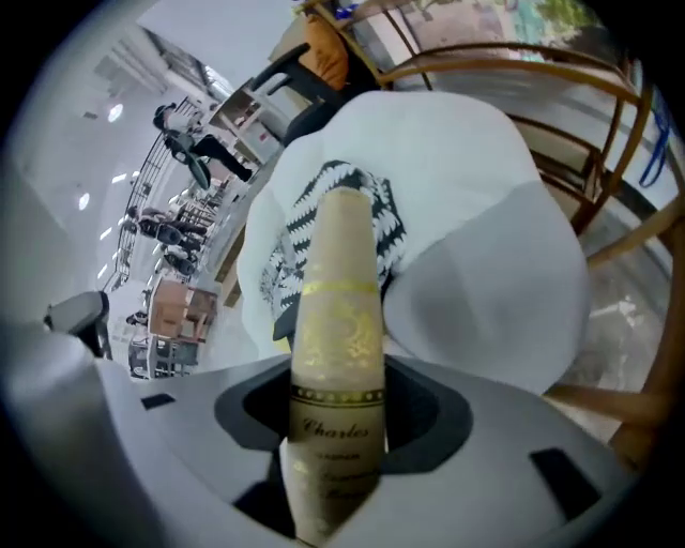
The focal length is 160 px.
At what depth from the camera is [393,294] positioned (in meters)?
0.314

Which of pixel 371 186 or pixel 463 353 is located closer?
pixel 463 353

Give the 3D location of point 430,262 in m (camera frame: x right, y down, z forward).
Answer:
(0.142, -0.024, 0.248)

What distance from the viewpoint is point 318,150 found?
37.8 cm

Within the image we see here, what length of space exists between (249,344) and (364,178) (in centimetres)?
118.8

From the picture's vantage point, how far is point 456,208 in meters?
0.201

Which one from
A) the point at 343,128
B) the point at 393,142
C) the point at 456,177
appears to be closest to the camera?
the point at 456,177

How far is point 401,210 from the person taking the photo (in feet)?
0.947

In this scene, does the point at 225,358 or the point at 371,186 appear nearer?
the point at 371,186

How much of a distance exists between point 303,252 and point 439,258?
1.224ft

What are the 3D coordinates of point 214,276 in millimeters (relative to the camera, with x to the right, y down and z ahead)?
(-1369, -4, 1442)

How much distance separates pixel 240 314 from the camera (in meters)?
1.211

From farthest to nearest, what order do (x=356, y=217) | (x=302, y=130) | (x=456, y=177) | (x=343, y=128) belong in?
(x=302, y=130), (x=343, y=128), (x=456, y=177), (x=356, y=217)

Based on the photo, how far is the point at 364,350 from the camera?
0.073 m

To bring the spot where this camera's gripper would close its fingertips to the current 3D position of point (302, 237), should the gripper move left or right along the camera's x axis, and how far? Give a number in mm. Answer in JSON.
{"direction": "left", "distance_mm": 121}

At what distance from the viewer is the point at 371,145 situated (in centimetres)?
28.4

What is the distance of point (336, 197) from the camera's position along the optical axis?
11.6 cm

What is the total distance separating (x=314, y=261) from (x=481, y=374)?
27.0 cm

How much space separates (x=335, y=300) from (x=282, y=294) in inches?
17.41

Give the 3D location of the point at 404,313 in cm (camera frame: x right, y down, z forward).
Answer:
(10.9, 6.6, 28.3)

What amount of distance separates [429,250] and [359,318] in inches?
9.01

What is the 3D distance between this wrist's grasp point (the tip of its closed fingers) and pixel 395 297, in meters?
0.226

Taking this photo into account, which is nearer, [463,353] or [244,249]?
[463,353]

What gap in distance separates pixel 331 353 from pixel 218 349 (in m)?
1.927

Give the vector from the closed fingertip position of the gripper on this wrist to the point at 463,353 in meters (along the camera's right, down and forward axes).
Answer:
(0.182, 0.060, 0.087)

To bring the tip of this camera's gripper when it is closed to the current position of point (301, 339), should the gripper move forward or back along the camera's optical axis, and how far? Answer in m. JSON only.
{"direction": "back", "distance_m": 0.027}

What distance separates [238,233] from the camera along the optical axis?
1.353m
